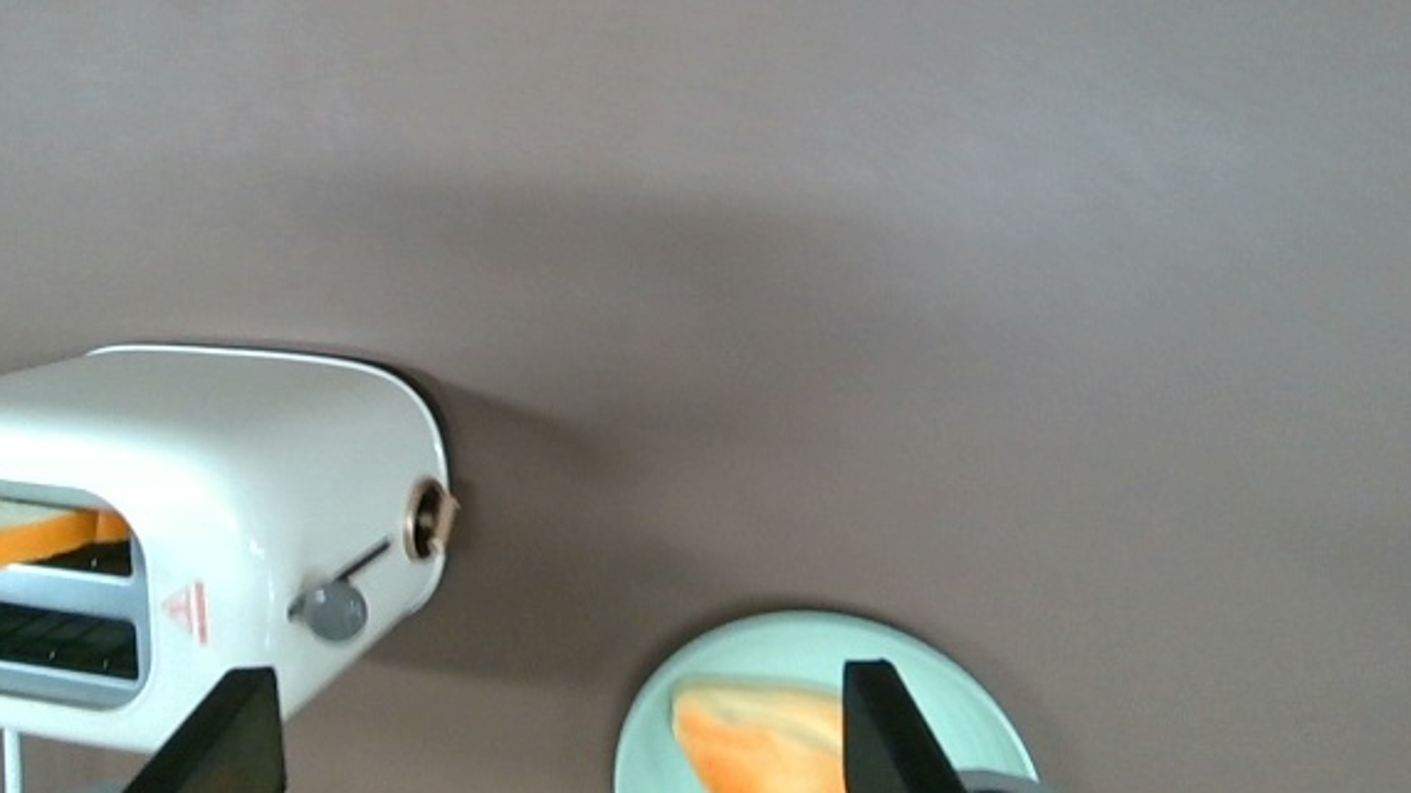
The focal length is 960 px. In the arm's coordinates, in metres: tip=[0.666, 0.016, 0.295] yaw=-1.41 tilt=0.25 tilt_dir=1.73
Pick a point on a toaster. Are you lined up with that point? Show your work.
Toaster: pixel (277, 480)
Where the gripper would land: (772, 359)
Offset right in the image ≈ -0.172 m
Offset up in the image ≈ -0.029 m
Image right, in the arm's axes = (cos(yaw), sin(yaw)) = (cos(-1.41), sin(-1.41)) = (0.160, -0.987)
Image up, in the arm's axes = (-sin(yaw), cos(yaw)) = (0.987, 0.160)
Move = offset right · image right + offset up · image up = -0.172 · (0.160, -0.987) + (-0.029) · (0.987, 0.160) = (-0.056, 0.165) m
Goal = tip + move = (0.666, 0.016) + (-0.056, 0.165) = (0.610, 0.181) m
Length of the move = √((-0.056)² + 0.165²) = 0.174 m
Lined up (within 0.02 m)? 0.174 ≥ 0.02, so no
